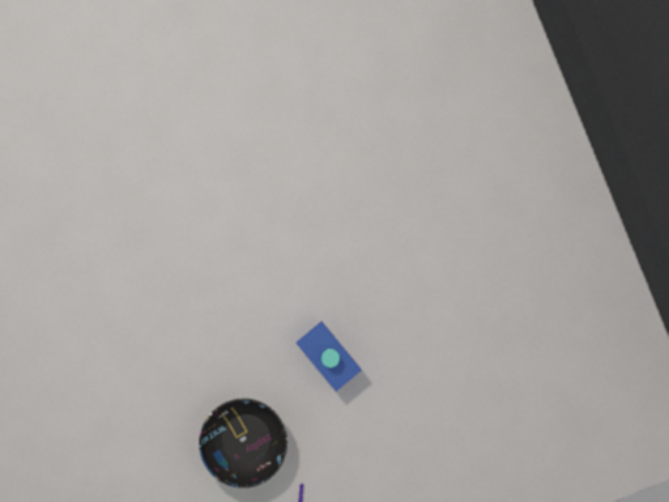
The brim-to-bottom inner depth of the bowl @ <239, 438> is 3.4 centimetres.
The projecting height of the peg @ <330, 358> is 1.8 centimetres.
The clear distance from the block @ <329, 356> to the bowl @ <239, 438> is 6.8 centimetres.
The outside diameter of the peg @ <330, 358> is 2.0 centimetres.
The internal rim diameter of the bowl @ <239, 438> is 9.8 centimetres.
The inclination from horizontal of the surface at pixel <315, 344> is 0°.
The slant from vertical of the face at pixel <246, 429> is 90°.
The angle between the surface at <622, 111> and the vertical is 0°.
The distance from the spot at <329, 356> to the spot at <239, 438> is 15.4 centimetres.
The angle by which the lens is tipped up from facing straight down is 3°.
